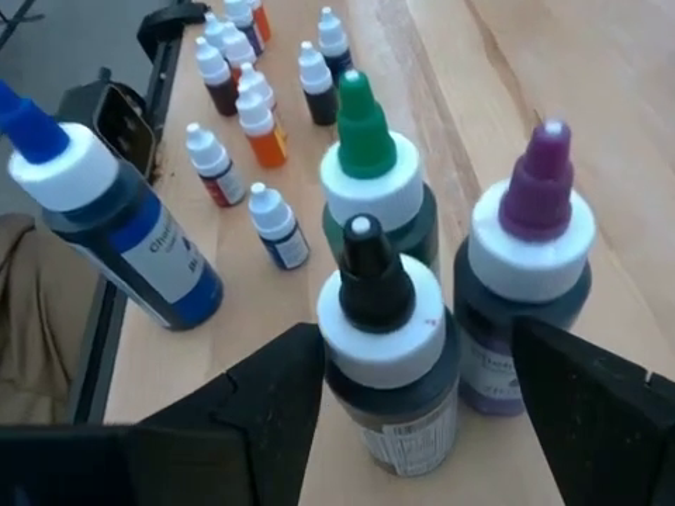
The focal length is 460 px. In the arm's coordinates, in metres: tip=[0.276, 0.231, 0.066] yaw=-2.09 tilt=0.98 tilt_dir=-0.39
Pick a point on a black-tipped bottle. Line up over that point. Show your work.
Black-tipped bottle: pixel (383, 345)
Where the gripper would land: (420, 333)
Offset right in the picture ≈ -0.007 m
Offset up in the picture ≈ -0.008 m
Picture right, in the arm's axes = (cos(yaw), sin(yaw)) = (cos(-2.09), sin(-2.09)) = (-0.496, -0.868)
Picture up, in the arm's axes = (-sin(yaw), cos(yaw)) = (0.868, -0.496)
Move = offset right × picture right + offset up × picture up = -0.007 × (-0.496, -0.868) + (-0.008) × (0.868, -0.496) = (-0.003, 0.010) m
Goal = tip + move = (0.276, 0.231) + (-0.003, 0.010) = (0.273, 0.241) m
Distance to move = √((-0.003)² + 0.010²) = 0.010 m
Already lined up (within 0.02 m)? 0.010 < 0.02, so yes
